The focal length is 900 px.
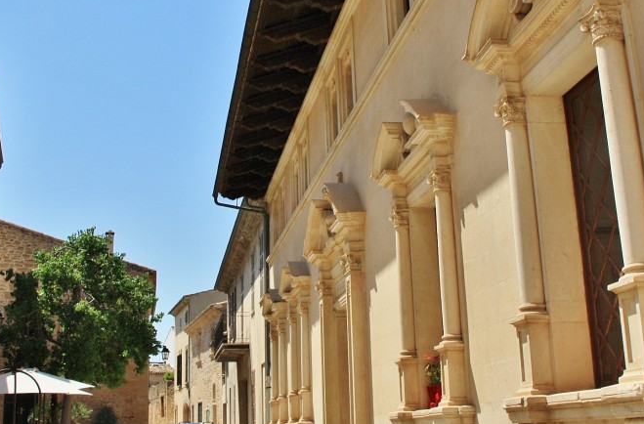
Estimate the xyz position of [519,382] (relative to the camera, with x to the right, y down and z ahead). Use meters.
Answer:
(1.52, 1.31, 7.08)

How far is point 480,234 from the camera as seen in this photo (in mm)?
8006

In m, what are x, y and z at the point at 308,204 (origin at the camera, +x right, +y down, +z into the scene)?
(-0.26, -0.14, 17.00)

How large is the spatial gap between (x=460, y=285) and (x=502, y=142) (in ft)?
5.67

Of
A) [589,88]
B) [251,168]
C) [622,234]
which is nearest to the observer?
[622,234]

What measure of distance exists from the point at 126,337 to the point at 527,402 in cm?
2011

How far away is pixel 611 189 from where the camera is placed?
6361 mm

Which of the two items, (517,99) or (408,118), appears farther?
(408,118)

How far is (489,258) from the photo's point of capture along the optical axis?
25.6 ft

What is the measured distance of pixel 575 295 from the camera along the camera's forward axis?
21.7ft

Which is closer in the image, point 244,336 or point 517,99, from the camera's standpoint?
point 517,99

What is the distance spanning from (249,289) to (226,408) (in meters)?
9.00

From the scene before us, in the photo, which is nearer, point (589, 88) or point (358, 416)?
point (589, 88)

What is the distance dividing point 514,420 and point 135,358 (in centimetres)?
1997

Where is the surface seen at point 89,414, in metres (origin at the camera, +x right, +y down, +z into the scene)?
(-8.60, 7.49, 33.37)

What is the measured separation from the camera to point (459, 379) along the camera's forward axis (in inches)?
330

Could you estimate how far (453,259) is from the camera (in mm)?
8709

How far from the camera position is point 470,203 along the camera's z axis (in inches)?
325

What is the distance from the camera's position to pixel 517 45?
23.0 ft

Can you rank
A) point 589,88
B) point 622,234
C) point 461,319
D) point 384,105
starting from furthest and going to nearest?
point 384,105 > point 461,319 > point 589,88 > point 622,234

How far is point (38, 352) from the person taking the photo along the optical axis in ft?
80.8

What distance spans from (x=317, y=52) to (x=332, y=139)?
8.01 feet

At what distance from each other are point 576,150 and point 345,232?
616cm
